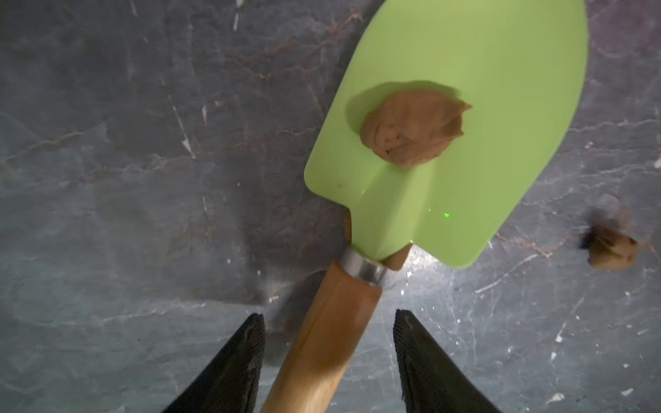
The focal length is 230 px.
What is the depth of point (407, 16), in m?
0.071
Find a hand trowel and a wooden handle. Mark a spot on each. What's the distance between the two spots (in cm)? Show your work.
Hand trowel: at (510, 117), depth ≈ 8.2 cm
Wooden handle: at (333, 339), depth ≈ 8.3 cm
Difference across the image ≈ 9.7 cm
Depth difference = 8.3 − 8.2 = 0.1 cm
Total distance = √(difference across the image² + depth difference²) = √(9.7² + 0.1²) = 9.7 cm
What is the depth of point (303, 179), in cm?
8.8
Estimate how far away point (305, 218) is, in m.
0.093
